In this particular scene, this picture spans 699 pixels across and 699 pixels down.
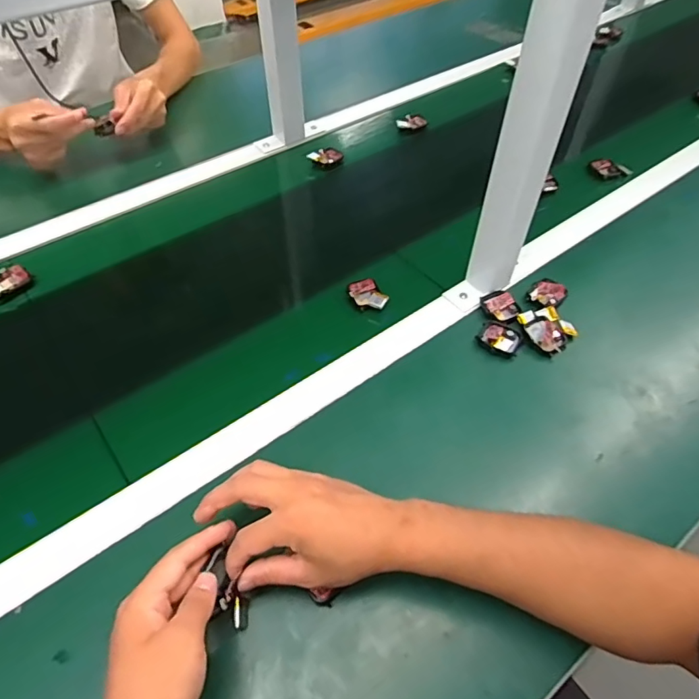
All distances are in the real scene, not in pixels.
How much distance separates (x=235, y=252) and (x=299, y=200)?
374mm

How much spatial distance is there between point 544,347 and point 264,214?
834 millimetres

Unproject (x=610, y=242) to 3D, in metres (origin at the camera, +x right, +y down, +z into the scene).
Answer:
(0.335, -0.137, 0.649)

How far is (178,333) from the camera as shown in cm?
128.3

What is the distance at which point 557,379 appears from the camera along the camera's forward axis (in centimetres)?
53.1

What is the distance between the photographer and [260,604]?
40.1cm

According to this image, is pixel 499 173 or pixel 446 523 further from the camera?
pixel 499 173

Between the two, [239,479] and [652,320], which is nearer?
[239,479]

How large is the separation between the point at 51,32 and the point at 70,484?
795mm

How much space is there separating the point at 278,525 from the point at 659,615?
259mm

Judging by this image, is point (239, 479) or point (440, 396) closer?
point (239, 479)

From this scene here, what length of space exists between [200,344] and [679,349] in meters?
1.060

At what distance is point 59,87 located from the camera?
90.7cm

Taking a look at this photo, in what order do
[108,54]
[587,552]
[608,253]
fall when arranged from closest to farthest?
[587,552] → [608,253] → [108,54]

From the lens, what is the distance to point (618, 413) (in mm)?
505

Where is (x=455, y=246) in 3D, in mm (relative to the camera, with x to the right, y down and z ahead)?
(135, -131, 646)

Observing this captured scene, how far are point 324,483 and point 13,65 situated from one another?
918 millimetres

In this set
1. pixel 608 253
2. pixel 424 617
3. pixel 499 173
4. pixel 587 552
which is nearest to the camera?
pixel 587 552

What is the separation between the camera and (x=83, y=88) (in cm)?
93.2

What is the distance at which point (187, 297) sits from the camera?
1.263m

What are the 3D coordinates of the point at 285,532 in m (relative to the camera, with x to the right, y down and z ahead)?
(-0.045, 0.128, 0.355)

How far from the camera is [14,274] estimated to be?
61.5 cm

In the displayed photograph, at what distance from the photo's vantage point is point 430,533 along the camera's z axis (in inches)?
14.32
